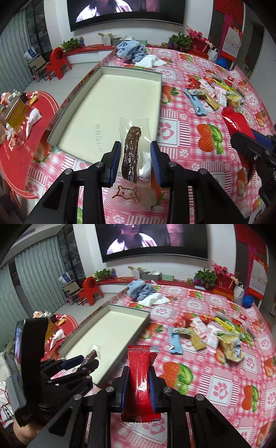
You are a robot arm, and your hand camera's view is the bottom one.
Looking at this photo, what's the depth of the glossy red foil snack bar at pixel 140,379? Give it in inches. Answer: 4.0 in
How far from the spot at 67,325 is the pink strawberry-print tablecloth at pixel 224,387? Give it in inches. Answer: 37.4 in
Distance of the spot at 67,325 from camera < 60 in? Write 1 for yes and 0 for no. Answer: 1
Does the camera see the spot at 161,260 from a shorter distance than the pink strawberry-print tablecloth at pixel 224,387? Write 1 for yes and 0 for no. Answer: 0
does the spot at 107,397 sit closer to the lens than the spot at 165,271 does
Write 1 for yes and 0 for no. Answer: 1
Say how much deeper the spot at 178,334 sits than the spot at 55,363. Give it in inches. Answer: 6.3 in
